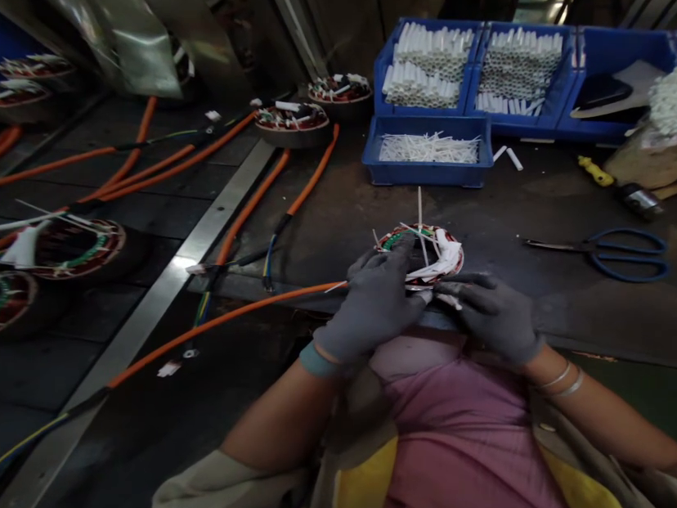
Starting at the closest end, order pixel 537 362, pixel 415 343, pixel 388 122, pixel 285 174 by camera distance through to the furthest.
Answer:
1. pixel 537 362
2. pixel 415 343
3. pixel 388 122
4. pixel 285 174

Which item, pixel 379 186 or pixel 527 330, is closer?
pixel 527 330

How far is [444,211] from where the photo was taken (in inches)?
15.35

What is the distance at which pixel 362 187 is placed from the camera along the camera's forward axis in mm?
462

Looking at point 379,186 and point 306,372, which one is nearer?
point 306,372

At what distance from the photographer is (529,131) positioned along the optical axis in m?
0.369

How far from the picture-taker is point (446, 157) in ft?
1.353

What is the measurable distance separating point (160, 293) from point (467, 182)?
50.3 centimetres

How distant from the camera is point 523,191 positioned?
1.164ft

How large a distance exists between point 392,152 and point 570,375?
49.9 centimetres

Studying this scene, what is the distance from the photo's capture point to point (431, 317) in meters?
0.318

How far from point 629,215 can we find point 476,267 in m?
0.283

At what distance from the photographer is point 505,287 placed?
23.0cm

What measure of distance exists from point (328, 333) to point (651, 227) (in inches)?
20.04

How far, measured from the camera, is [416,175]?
1.285 ft

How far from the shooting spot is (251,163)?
21.95 inches

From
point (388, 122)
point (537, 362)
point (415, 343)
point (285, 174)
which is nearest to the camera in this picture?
point (537, 362)

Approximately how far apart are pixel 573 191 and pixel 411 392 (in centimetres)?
48.2

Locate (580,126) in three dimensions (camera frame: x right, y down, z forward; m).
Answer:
(0.385, -0.282, 0.327)

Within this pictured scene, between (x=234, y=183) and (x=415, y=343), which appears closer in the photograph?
(x=415, y=343)

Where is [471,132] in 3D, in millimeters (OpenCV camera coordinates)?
(232, -289, 419)

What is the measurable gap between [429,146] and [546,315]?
397 mm

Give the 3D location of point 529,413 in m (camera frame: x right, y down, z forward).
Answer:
(0.225, 0.262, 0.246)
